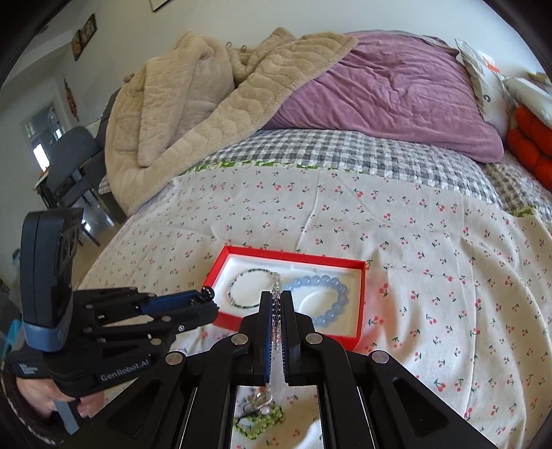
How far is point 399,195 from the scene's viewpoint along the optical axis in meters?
0.32

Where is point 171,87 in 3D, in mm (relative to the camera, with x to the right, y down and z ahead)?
(-371, -547, 531)

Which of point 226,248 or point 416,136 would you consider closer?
point 226,248

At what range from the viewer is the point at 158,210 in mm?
496

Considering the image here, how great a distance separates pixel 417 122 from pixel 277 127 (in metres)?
0.42

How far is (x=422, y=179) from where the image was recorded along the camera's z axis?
1.077 ft

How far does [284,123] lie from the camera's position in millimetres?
565

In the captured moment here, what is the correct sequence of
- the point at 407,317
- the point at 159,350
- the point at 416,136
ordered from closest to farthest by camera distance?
the point at 159,350
the point at 407,317
the point at 416,136

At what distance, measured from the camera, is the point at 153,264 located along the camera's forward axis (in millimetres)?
352

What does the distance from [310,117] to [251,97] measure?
0.659ft

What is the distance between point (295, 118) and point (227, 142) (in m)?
0.21

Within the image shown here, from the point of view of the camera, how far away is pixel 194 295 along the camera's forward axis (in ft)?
0.58

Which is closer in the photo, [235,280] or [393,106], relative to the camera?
[235,280]

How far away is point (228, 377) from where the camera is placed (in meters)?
0.06

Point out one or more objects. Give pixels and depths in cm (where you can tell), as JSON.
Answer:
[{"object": "red box", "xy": [359, 311], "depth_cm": 19.7}, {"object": "chunky blue bead bracelet", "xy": [328, 297]}, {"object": "thin dark beaded bracelet", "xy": [238, 287]}, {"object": "clear bead bracelet", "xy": [275, 287]}, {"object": "beige blanket", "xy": [193, 104], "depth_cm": 63.9}, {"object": "purple quilt", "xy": [397, 90], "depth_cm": 41.7}]

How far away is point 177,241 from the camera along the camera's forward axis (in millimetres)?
375

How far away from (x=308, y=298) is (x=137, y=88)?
974 millimetres

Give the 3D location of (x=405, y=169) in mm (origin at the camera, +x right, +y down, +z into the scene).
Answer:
(255, -146, 349)
